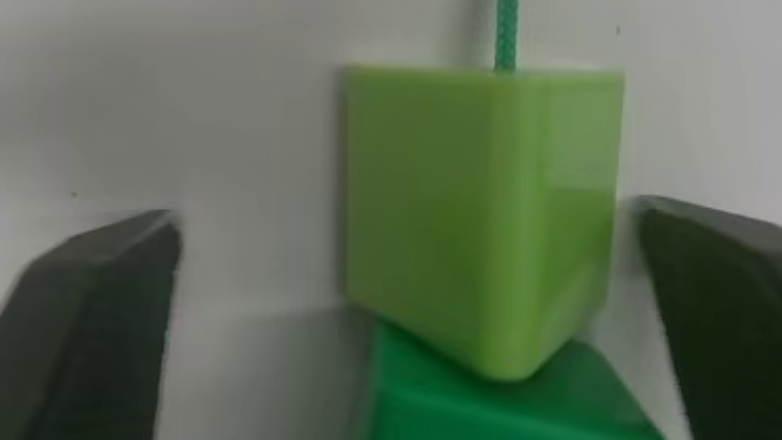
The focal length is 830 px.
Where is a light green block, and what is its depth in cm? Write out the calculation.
Pixel: (479, 168)
Edges: (481, 373), (485, 69)
Size in the image = sqrt((485 - 481)^2 + (373 - 69)^2) = 304 px
Physical size: about 3.1 cm
Distance from the camera = focal length * physical size / size in the image = 830 * 3.1 / 304 = 8.5 cm
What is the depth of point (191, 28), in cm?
10.6
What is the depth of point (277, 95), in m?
0.107
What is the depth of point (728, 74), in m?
0.104
